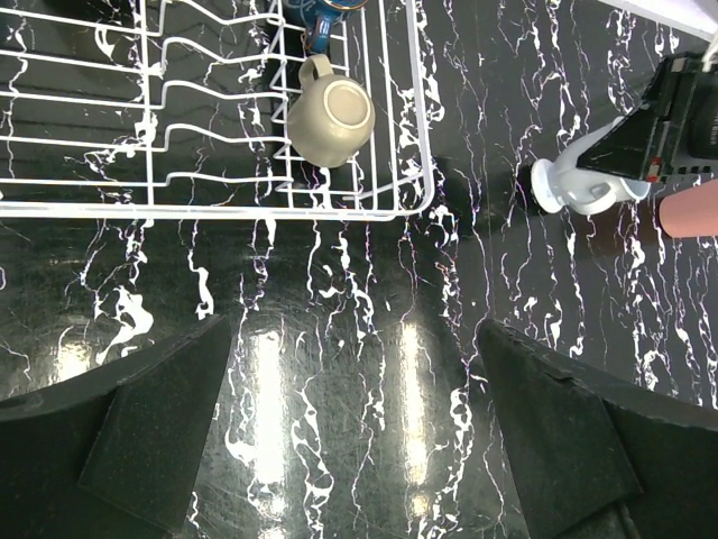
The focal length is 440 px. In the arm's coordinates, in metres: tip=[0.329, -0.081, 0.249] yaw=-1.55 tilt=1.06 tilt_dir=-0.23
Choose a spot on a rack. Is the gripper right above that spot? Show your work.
Rack: at (108, 137)
Going straight down, the gripper lands at: (240, 332)
Error right in the image ≈ -0.110 m
Error up in the image ≈ 0.149 m
Image right, in the arm's axes = (cos(yaw), sin(yaw)) = (cos(-1.55), sin(-1.55)) = (0.021, -1.000)
Image up, in the arm's axes = (-sin(yaw), cos(yaw)) = (1.000, 0.021)
Move = error right · image right + error up · image up = -0.110 · (0.021, -1.000) + 0.149 · (1.000, 0.021) = (0.147, 0.113) m
Goal = tip + move = (0.329, -0.081) + (0.147, 0.113) = (0.476, 0.032) m
Distance to move = √(0.147² + 0.113²) = 0.185 m
Lined up (within 0.02 m)? 0.185 ≥ 0.02, so no
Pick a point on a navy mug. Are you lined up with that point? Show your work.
Navy mug: at (325, 19)
Going straight down, the gripper lands at: (240, 332)
Error right in the image ≈ 0.044 m
Error up in the image ≈ 0.255 m
Image right, in the arm's axes = (cos(yaw), sin(yaw)) = (cos(-1.55), sin(-1.55)) = (0.021, -1.000)
Image up, in the arm's axes = (-sin(yaw), cos(yaw)) = (1.000, 0.021)
Move = error right · image right + error up · image up = 0.044 · (0.021, -1.000) + 0.255 · (1.000, 0.021) = (0.256, -0.039) m
Goal = tip + move = (0.329, -0.081) + (0.256, -0.039) = (0.585, -0.120) m
Distance to move = √(0.256² + (-0.039)²) = 0.259 m
Lined up (within 0.02 m)? 0.259 ≥ 0.02, so no
